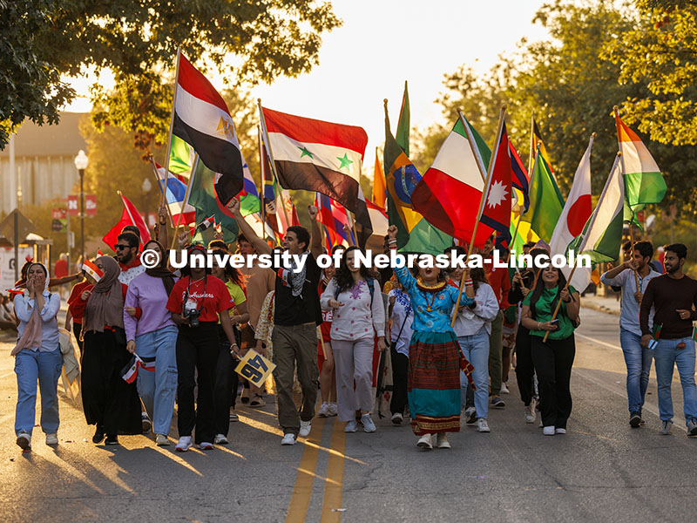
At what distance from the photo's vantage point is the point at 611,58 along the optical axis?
24.3 m

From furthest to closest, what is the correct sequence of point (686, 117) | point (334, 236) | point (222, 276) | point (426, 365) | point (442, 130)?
point (442, 130) > point (686, 117) > point (334, 236) > point (222, 276) > point (426, 365)

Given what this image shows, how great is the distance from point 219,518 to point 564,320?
4824 mm

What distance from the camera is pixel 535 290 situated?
1073 cm

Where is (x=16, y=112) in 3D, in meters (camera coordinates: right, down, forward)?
(-3.68, -1.65, 12.07)

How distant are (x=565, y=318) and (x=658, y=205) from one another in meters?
25.5

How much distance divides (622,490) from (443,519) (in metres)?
1.55

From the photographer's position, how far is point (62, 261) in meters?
35.0

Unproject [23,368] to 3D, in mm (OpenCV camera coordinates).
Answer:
(-2945, 969, 9890)

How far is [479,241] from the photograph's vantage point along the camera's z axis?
37.2 ft

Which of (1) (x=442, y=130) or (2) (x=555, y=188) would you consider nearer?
(2) (x=555, y=188)

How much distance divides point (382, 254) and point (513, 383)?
4.47 meters

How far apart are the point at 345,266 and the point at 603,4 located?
1496 inches

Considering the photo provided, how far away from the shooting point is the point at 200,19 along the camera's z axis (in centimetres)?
1950

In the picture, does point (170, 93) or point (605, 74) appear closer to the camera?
point (170, 93)

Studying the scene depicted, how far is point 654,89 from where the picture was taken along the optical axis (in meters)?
22.5

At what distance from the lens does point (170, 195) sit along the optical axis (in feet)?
54.7

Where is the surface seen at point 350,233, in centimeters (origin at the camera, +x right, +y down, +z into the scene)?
(3, -40, 1521)

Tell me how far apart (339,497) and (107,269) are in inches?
146

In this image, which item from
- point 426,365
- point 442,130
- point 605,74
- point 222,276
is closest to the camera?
point 426,365

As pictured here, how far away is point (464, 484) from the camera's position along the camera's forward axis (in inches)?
309

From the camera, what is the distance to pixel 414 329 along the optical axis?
32.2 feet

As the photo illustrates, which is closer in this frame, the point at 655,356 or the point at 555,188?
the point at 655,356
